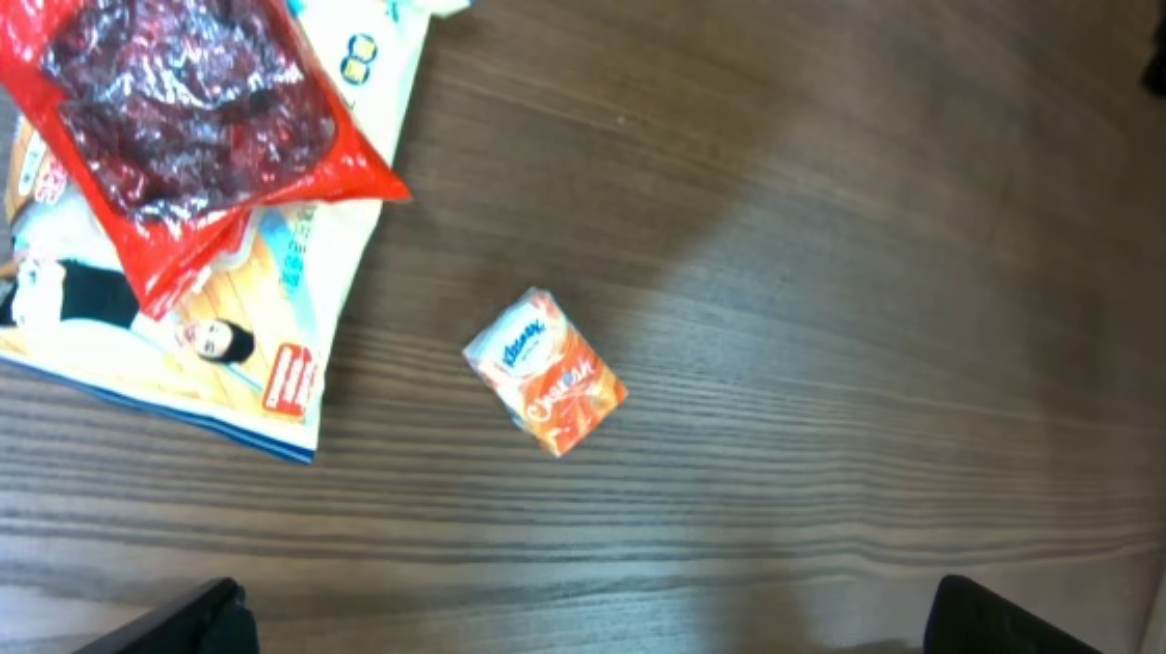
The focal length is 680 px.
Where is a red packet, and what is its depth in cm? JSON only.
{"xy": [186, 125], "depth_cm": 22.4}
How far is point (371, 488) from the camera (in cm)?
33.3
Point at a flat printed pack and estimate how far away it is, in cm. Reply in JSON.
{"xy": [175, 331], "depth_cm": 24.3}
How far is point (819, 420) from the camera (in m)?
0.465
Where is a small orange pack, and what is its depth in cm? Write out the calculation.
Pixel: (547, 372)
Edges: (499, 316), (592, 431)
Apparent size = sqrt((592 - 499)**2 + (431 - 316)**2) = 148 px
Physical size ~ 7.5 cm
Distance = focal length * physical size / apparent size = 680 * 7.5 / 148 = 34.5 cm
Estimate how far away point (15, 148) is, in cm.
22.7
